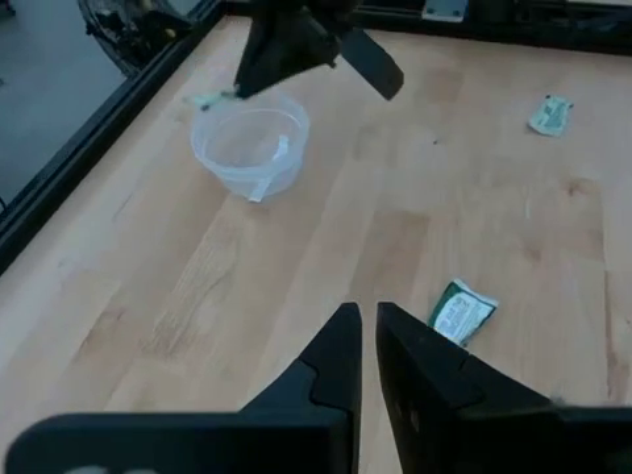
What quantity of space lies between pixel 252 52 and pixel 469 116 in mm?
240

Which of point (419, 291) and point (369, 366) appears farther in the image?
point (419, 291)

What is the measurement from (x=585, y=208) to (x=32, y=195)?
51.1 centimetres

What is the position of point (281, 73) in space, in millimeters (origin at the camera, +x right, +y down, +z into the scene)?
(-27, -127, 333)

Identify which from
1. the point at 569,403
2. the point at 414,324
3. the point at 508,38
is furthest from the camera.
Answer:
the point at 508,38

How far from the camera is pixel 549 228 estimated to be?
355mm

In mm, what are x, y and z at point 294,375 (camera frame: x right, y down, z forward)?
(-3, 22, 68)

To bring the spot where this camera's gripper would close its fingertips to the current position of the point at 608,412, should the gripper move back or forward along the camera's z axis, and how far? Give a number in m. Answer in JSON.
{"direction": "back", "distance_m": 0.075}

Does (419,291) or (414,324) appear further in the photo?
(419,291)

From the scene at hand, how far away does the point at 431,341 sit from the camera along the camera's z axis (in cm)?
8.0

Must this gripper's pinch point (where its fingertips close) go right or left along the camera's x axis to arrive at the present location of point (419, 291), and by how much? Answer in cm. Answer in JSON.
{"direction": "right", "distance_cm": 6.9}

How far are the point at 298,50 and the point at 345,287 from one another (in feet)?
0.61

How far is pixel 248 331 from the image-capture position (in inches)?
12.93

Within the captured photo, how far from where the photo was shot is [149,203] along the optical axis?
416 mm

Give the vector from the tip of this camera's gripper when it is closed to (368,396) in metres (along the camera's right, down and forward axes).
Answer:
(0.024, 0.090, 0.183)

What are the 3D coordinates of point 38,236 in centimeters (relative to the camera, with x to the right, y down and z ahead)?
(-26.1, 0.0, 40.4)

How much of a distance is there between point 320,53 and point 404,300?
0.20 m

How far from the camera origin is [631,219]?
352 mm

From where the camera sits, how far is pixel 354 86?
49.0 cm

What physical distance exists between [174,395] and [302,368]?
27.1cm

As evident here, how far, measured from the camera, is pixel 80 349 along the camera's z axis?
333mm

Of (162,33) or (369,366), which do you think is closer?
(369,366)

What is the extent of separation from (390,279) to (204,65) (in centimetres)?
37.9

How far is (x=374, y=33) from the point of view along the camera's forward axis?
550 millimetres

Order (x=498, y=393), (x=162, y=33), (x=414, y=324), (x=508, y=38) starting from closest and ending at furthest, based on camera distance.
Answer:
(x=498, y=393)
(x=414, y=324)
(x=508, y=38)
(x=162, y=33)

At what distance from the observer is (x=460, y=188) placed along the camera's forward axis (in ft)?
1.27

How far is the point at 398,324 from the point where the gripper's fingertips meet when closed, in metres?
0.02
